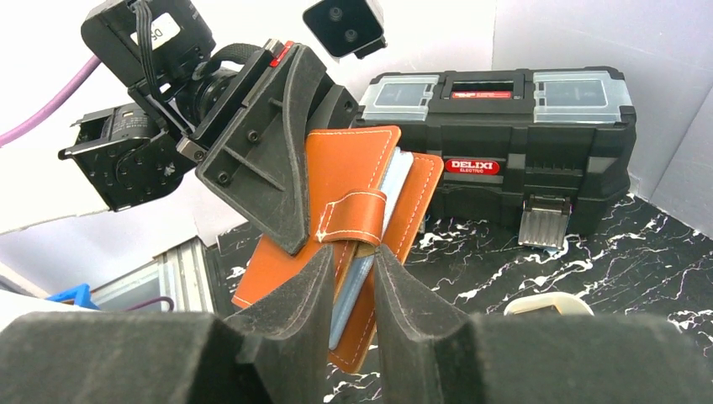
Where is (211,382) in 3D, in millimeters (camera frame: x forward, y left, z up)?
(31, 12, -15)

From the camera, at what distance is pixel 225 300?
646 mm

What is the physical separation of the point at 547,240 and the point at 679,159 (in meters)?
0.221

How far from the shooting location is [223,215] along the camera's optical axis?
2.462 feet

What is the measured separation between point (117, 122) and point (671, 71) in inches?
26.43

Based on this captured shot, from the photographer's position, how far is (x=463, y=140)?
0.533m

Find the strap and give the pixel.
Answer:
(353, 220)

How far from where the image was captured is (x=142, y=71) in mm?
240

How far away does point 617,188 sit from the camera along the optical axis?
1.635 feet

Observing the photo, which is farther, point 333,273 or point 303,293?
point 333,273

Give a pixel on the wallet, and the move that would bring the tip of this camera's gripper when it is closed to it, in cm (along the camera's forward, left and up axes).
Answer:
(343, 167), offset (3.0, 0.5, 3.8)

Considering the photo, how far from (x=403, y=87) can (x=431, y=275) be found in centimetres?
32.2

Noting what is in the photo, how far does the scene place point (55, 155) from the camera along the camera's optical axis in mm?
257

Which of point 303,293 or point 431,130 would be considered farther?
point 431,130

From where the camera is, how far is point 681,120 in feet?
1.691

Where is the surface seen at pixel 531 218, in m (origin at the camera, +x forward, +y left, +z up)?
(0.564, -0.271, -0.020)

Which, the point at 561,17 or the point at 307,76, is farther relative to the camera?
the point at 561,17

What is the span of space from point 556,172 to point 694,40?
0.230 m

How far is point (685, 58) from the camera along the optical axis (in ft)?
1.573
